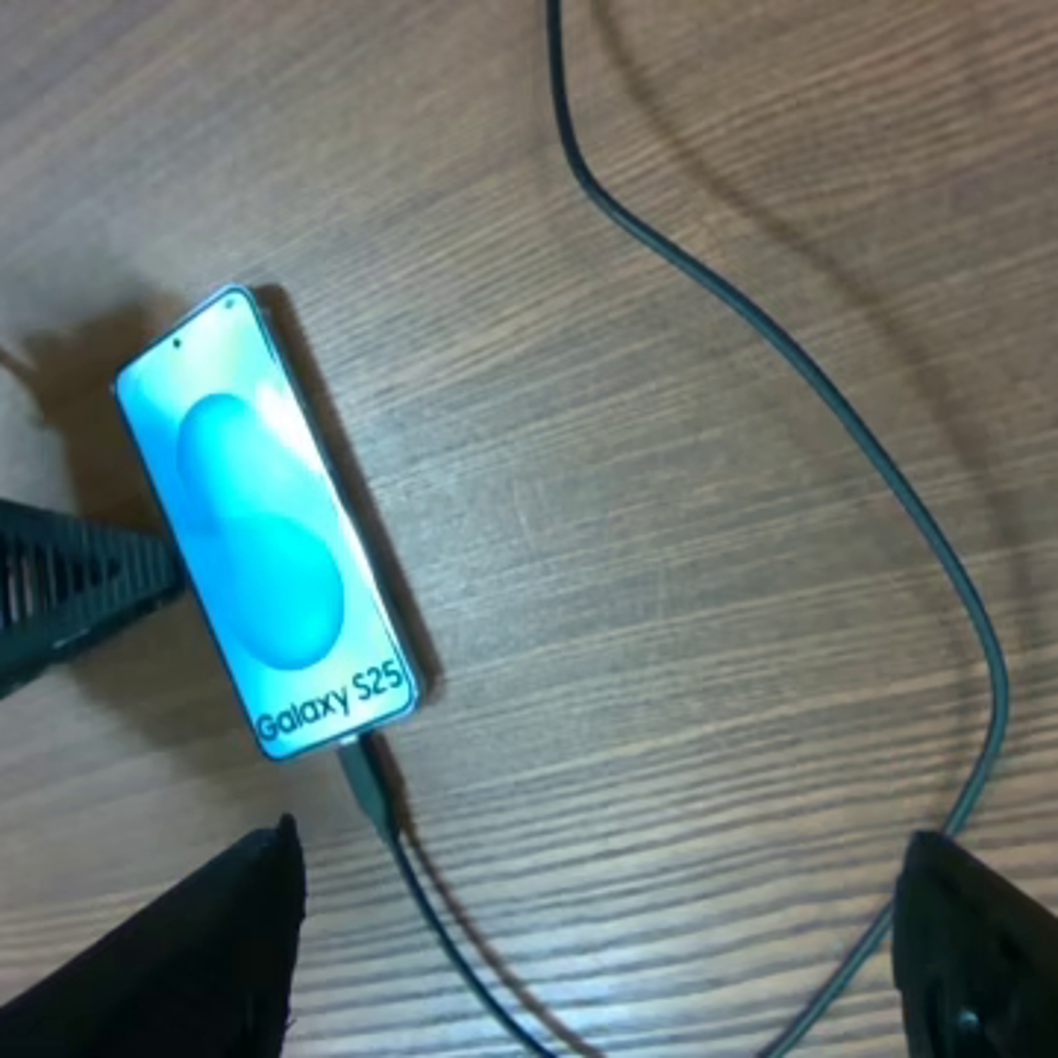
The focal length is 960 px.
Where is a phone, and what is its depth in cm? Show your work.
Pixel: (218, 421)
Opposite edges: (177, 323), (348, 733)
Apparent size = √((348 − 177)² + (733 − 323)²) = 444 px
Real size ≈ 14.4 cm
Distance = focal length × real size ÷ apparent size = 960 × 14.4 ÷ 444 = 31.1 cm
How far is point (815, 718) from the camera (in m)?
0.26
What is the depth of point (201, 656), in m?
0.33
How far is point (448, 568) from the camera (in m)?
0.29
